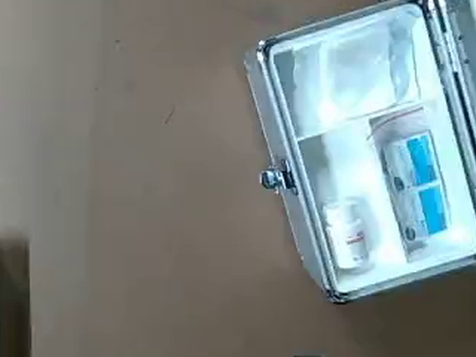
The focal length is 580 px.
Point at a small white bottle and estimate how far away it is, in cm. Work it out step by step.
Pixel: (341, 214)
Edge pixels: (340, 201), (352, 268)
Size in pixels = sqrt((352 - 340)**2 + (268 - 201)**2) = 68 px
Real size ~ 6.2 cm
Distance from the camera = focal length * real size / size in pixels = 580 * 6.2 / 68 = 52.9 cm
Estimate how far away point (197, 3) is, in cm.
61.3
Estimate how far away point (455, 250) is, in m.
0.52
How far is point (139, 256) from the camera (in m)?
0.64
